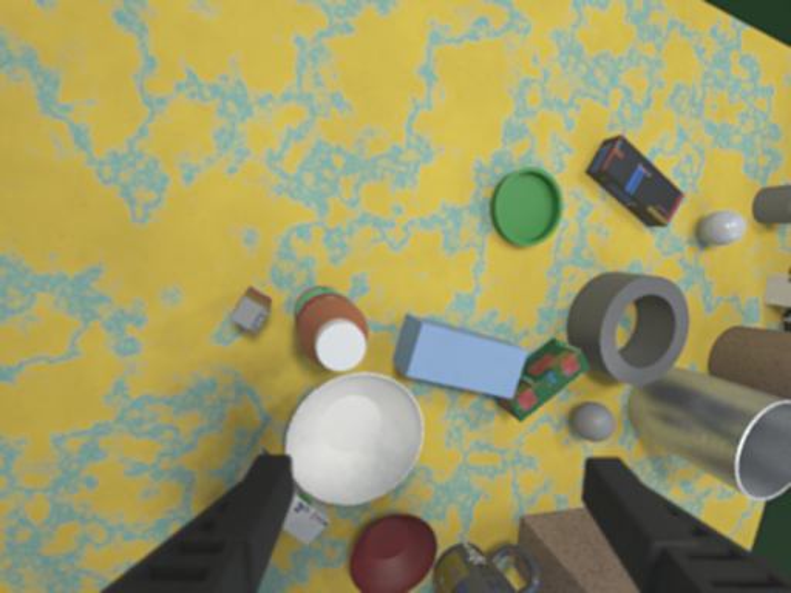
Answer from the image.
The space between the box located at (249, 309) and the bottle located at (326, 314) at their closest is 0.020 metres.
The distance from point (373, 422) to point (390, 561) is 0.153 metres.
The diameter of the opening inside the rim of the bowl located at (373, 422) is 0.118 metres.
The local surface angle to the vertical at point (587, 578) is 0 deg.
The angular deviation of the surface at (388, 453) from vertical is 53 deg.
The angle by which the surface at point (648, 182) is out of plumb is 90 deg.
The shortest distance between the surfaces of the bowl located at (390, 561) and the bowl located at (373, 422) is 0.030 metres.
